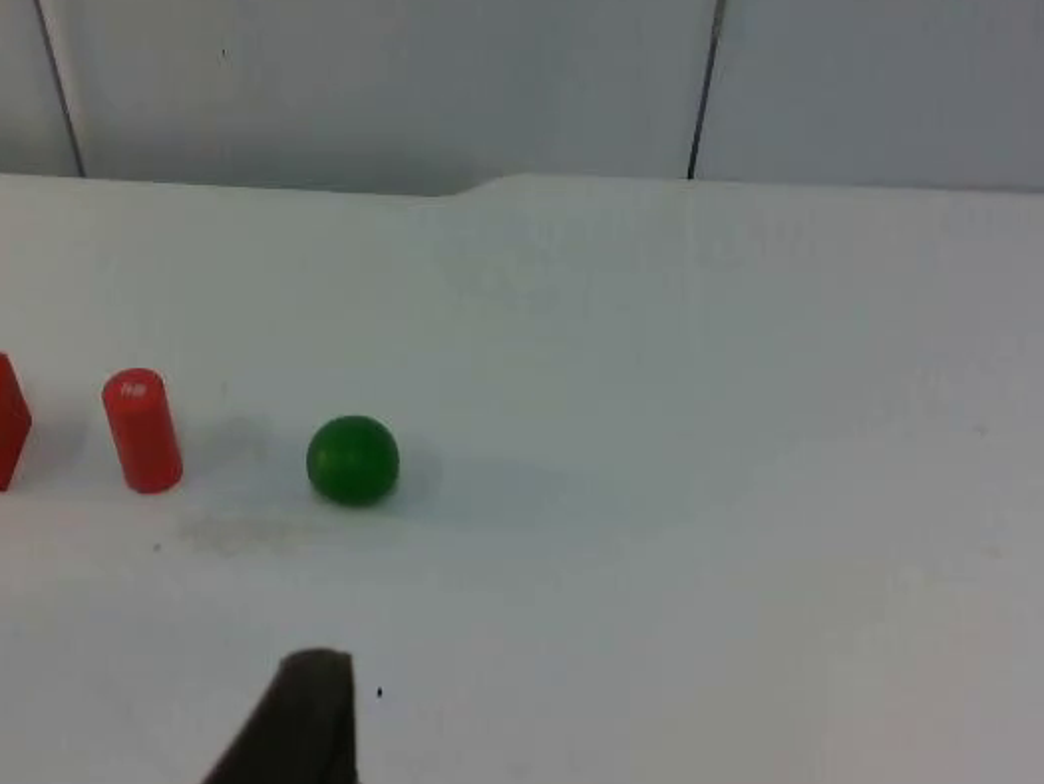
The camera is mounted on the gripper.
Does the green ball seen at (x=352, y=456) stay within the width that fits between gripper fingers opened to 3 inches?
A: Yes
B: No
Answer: A
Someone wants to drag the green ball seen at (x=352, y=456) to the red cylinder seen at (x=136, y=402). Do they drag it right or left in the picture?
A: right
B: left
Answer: B
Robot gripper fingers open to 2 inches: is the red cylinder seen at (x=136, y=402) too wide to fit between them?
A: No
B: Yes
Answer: A
